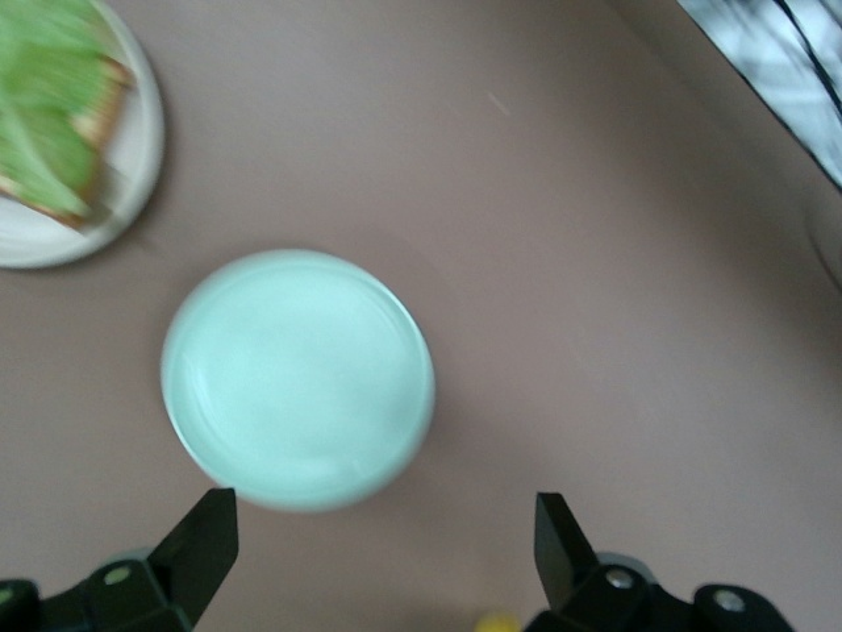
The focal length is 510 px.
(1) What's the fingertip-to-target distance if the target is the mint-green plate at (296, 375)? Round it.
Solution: 0.26 m
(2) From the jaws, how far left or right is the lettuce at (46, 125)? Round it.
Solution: left: 0.23 m
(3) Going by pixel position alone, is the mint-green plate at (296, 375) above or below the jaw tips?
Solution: above
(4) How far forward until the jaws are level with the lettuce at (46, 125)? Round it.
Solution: 0.18 m
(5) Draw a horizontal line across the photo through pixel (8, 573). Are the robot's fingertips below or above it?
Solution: above
